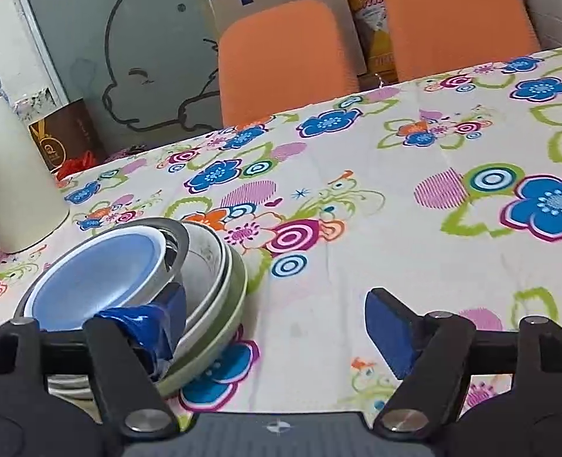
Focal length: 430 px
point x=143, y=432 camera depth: 5.5 cm
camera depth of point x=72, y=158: 171.9 cm
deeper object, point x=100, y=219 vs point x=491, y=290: point x=100, y=219
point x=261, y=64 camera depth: 105.4 cm
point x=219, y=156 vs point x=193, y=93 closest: point x=219, y=156
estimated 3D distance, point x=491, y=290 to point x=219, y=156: 44.2 cm
